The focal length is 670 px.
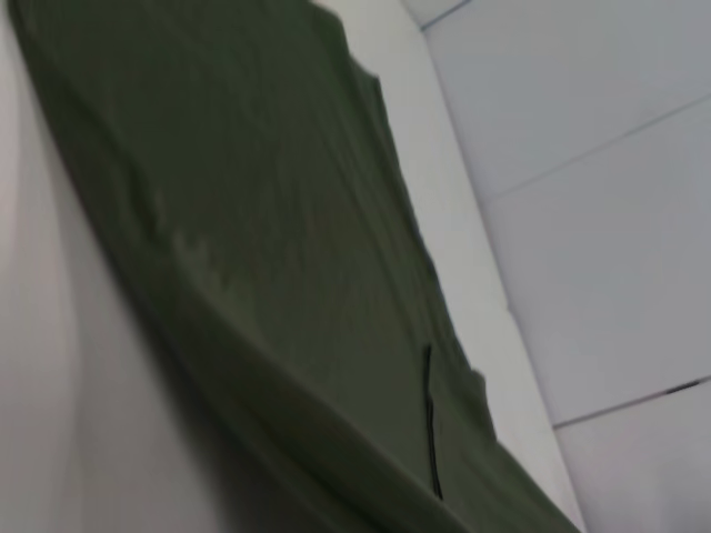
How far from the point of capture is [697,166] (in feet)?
3.264

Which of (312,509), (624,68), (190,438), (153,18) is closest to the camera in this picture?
(190,438)

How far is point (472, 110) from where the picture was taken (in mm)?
1227

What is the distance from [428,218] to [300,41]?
0.283m

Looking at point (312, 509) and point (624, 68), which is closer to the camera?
point (312, 509)

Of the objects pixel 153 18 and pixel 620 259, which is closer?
pixel 153 18

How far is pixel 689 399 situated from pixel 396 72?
611 millimetres

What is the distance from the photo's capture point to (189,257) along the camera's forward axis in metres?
0.367

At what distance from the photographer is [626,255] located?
1011 millimetres

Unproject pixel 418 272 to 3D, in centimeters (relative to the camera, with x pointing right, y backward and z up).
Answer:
(7.3, -70.5, -0.2)

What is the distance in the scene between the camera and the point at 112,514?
0.879ft

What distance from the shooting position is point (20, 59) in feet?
1.059

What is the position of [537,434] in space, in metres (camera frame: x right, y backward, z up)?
(0.248, -0.893, -0.215)

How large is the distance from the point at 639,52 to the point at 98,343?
1.047 m

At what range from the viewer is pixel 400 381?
1.848 feet

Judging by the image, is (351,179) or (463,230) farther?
(463,230)

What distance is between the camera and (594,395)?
973mm

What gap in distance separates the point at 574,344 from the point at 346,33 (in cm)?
55.4

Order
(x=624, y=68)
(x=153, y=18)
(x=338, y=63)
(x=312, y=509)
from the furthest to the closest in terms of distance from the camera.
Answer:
(x=624, y=68) → (x=338, y=63) → (x=153, y=18) → (x=312, y=509)

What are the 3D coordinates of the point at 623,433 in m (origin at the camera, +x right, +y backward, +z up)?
(0.379, -0.940, -0.224)

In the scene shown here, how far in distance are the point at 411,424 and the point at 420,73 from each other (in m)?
0.773

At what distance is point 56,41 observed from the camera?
34.6 cm

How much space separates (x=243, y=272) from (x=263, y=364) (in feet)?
0.233
